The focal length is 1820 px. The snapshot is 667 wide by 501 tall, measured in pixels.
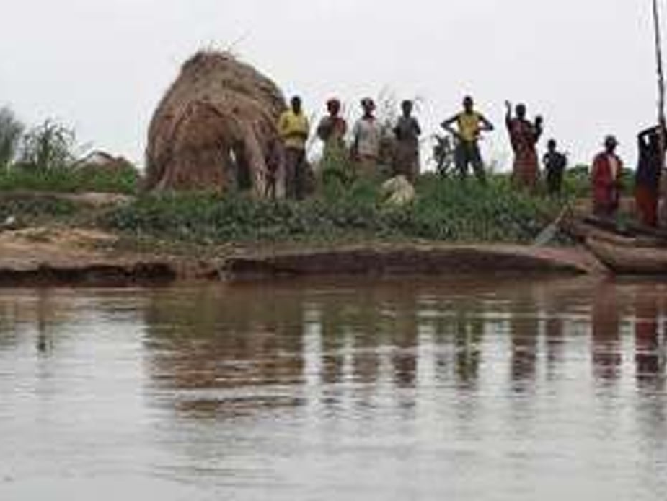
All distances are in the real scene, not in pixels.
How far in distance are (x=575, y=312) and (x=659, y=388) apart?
20.3 ft

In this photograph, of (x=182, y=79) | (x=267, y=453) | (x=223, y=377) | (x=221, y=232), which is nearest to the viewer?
(x=267, y=453)

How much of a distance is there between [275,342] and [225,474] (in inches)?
231

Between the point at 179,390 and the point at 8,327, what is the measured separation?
4.94m

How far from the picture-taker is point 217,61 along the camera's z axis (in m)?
29.8

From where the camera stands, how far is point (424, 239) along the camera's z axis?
25.8 m

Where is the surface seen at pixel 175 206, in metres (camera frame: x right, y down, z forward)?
(-2.25, -0.62, 25.97)

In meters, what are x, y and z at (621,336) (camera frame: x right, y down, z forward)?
(2.25, 0.67, 14.28)

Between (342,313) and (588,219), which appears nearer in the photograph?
(342,313)

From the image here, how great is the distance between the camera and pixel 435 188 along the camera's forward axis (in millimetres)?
28844

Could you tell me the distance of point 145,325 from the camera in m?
15.2

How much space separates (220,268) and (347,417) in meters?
13.9

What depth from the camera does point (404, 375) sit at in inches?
445

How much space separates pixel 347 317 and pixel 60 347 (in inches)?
138

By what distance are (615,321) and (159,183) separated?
597 inches

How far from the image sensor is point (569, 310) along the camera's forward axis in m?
17.3

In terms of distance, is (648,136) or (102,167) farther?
(102,167)

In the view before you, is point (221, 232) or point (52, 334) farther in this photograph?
point (221, 232)

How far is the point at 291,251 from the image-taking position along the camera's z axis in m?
23.8

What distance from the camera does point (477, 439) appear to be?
28.2 feet

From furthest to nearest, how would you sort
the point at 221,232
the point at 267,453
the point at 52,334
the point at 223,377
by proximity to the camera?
the point at 221,232 > the point at 52,334 > the point at 223,377 > the point at 267,453

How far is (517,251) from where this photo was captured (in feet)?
80.7

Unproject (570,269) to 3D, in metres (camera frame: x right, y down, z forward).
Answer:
(3.18, 0.26, 24.45)
